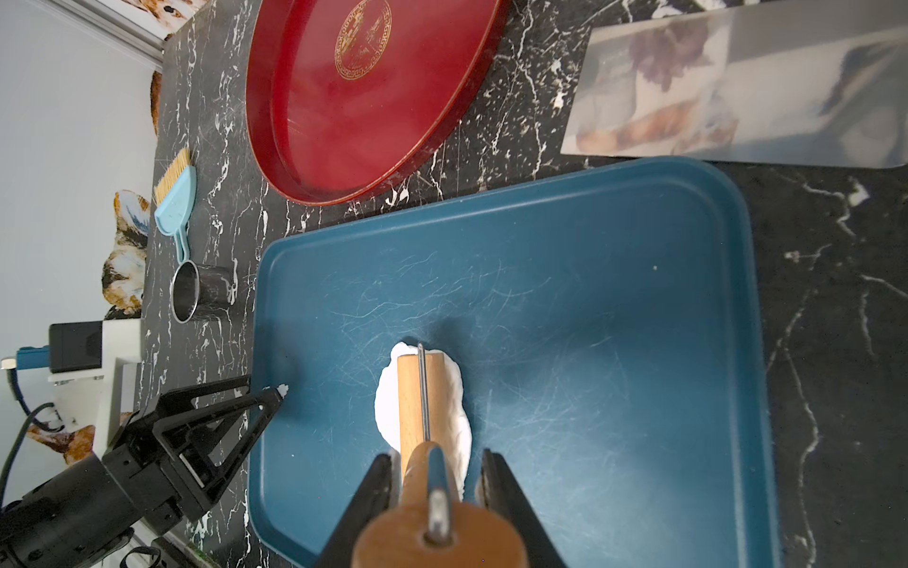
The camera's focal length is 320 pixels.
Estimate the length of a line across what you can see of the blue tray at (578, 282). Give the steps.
Physical size: about 39.5 cm
Opposite edges: (253, 363), (762, 363)
Apparent size = 762 - 253 = 509 px
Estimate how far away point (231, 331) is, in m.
0.385
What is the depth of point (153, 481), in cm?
22.5
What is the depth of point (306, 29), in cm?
35.1
